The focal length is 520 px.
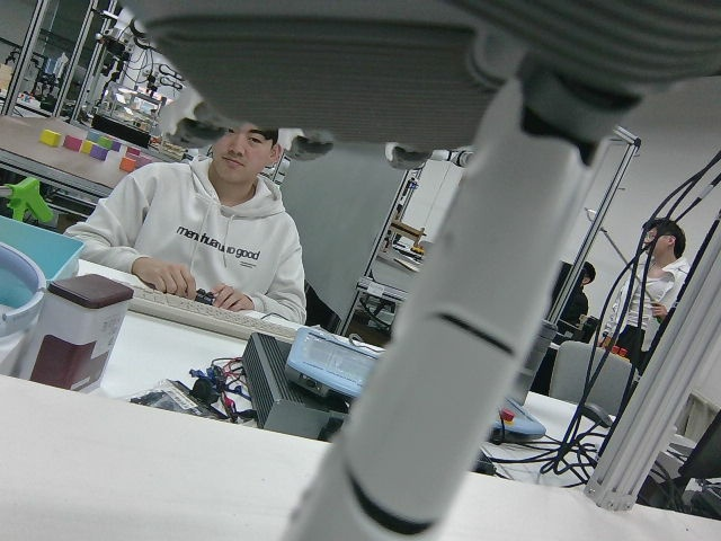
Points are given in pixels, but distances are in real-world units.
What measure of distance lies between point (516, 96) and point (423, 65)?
0.017 m

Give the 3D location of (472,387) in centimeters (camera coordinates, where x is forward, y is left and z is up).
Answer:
(7.3, -1.6, -1.7)

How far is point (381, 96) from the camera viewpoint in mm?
94

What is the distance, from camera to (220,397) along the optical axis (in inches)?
29.19

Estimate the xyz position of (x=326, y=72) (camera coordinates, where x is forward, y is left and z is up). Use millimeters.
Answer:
(89, 6, 33)

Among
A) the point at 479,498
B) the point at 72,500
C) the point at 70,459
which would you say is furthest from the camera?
the point at 479,498

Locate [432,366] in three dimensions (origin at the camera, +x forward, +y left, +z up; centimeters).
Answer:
(7.4, -1.0, -1.4)

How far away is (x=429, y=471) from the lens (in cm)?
7.8

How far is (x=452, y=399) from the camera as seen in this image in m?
0.073

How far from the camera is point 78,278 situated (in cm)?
60.0

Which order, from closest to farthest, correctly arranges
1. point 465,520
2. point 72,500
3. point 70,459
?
point 72,500, point 70,459, point 465,520

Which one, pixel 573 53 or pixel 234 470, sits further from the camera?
pixel 234 470

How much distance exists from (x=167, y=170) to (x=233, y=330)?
1.937 feet

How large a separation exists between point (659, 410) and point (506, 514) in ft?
0.883

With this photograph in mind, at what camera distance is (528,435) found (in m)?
1.084

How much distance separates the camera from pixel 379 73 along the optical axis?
8.8 cm

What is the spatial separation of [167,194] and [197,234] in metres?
0.130

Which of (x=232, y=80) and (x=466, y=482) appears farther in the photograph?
(x=466, y=482)

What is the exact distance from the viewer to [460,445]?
0.075 m

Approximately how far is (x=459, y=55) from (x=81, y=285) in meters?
0.606

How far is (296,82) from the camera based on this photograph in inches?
3.63

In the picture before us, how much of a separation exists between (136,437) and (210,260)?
954 millimetres

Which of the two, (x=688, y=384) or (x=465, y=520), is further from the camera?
(x=688, y=384)
